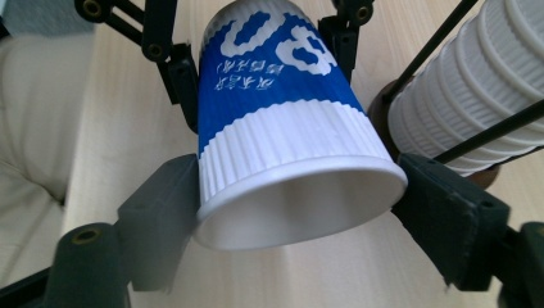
(1) In this picture, how far from the camera is pixel <245, 268>?
Solution: About 18.2cm
(2) How far away does pixel <187, 195> sit from the point where this was shot?
Solution: About 7.6cm
(3) Of pixel <91, 130> and pixel <420, 172>, which one is farther from the camera?
Solution: Pixel <91, 130>
(4) Tell me the distance from the viewpoint to pixel <508, 154>.
Solution: About 16.0cm
(5) how far between pixel <102, 189> and pixel <257, 290>
Solution: About 12.4cm
(6) Tell me the distance from the viewpoint to pixel <257, 290>.
Solution: About 17.8cm
(7) Let me check the distance from pixel <420, 172> to pixel <187, 195>.
Solution: About 6.6cm
